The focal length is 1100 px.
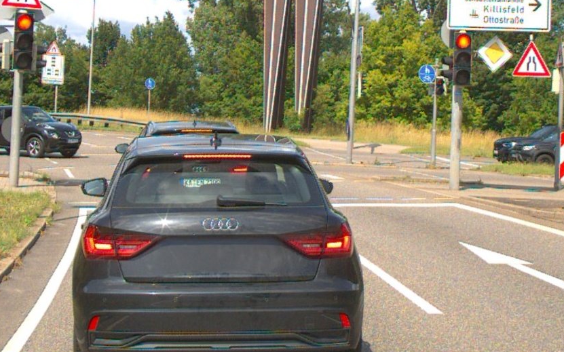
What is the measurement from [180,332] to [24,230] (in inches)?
309

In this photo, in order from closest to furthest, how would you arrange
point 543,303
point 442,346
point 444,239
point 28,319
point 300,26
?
1. point 442,346
2. point 28,319
3. point 543,303
4. point 444,239
5. point 300,26

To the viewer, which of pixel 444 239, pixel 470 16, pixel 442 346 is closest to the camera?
pixel 442 346

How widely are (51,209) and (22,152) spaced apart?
1798 centimetres

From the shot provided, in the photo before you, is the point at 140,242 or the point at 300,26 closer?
the point at 140,242

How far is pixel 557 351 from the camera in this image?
24.7 ft

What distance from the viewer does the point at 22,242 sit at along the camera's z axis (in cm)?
1280

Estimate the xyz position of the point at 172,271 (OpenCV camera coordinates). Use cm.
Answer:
(-61, 50, 610)

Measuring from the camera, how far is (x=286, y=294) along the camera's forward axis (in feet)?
19.8

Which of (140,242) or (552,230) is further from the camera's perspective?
(552,230)

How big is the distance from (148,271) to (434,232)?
366 inches

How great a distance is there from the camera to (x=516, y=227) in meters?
15.9

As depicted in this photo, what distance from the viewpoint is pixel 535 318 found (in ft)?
29.1

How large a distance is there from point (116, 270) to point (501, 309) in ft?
13.2

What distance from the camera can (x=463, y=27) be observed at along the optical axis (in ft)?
79.0

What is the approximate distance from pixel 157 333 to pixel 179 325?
0.14 m

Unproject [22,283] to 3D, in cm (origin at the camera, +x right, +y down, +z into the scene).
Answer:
(-241, 96, 1013)

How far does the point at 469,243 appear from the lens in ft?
45.1

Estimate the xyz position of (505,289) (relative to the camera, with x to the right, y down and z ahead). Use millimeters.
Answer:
(2056, 1000, 10290)

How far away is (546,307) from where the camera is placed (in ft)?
31.2

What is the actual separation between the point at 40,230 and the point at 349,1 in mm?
31034

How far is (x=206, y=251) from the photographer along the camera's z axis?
6235 mm
